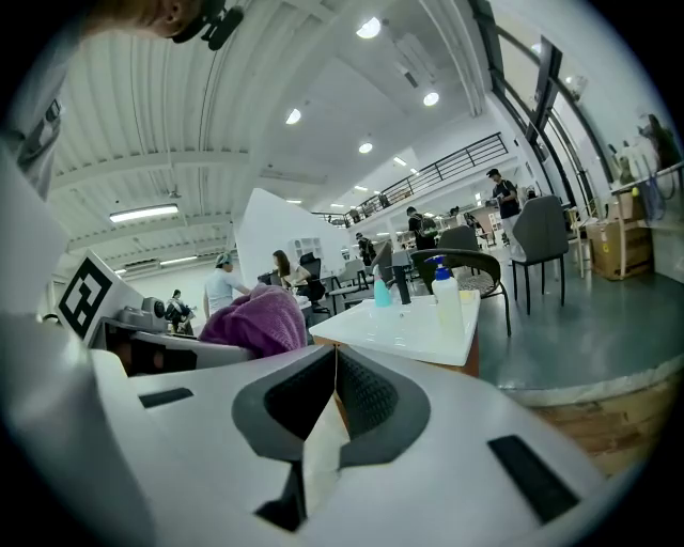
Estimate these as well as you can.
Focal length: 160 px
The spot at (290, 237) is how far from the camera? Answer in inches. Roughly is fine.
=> around 161 inches
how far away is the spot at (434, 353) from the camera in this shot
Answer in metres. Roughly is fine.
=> around 0.29 metres
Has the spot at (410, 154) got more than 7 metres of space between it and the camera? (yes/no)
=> no
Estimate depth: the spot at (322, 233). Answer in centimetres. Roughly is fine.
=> around 511 centimetres
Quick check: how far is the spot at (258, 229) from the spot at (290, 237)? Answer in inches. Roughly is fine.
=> around 36 inches
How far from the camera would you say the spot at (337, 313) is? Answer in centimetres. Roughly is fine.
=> around 215 centimetres
